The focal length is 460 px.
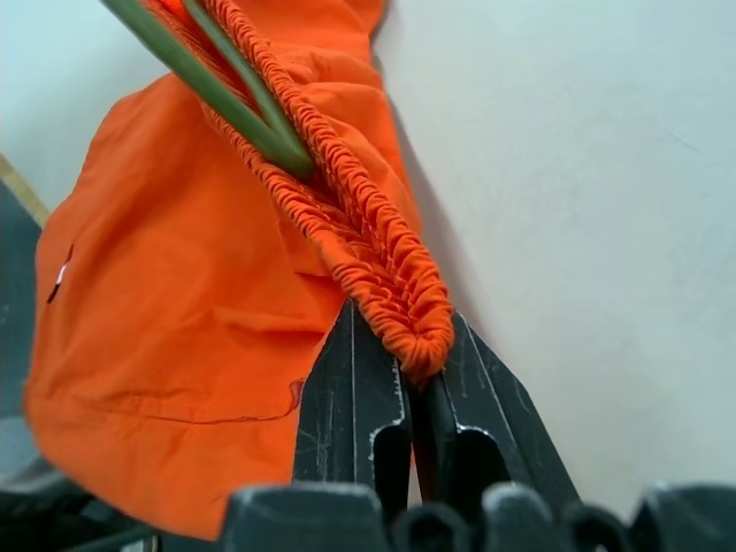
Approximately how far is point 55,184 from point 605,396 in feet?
1.224

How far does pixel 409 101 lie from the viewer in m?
0.257

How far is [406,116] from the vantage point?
254 millimetres

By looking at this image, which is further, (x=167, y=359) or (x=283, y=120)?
(x=167, y=359)

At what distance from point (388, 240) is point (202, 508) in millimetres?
124

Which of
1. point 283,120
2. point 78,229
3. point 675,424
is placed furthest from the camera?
point 78,229

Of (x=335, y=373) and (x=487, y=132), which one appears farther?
(x=487, y=132)

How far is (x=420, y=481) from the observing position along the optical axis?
2.61 inches

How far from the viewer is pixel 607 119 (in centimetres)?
21.8

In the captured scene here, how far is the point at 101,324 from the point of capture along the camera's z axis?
20.2 cm

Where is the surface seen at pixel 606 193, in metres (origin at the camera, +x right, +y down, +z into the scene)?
(0.113, -0.038, 0.209)

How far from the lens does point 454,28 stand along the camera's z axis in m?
0.265

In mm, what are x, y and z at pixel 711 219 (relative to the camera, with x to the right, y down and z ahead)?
(150, -24, 194)

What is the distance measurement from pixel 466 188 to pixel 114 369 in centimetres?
18.2

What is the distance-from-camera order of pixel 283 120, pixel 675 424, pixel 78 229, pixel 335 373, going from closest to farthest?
1. pixel 335 373
2. pixel 283 120
3. pixel 675 424
4. pixel 78 229

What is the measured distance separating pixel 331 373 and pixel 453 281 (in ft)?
0.496

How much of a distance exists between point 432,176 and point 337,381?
0.188m

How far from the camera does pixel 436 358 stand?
0.066m

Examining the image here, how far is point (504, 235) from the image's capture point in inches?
8.42

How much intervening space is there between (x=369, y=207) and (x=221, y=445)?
0.391 feet

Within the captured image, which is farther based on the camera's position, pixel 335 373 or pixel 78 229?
pixel 78 229

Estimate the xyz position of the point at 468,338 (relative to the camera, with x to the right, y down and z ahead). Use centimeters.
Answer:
(1.6, 1.0, 7.0)

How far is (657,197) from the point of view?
202mm
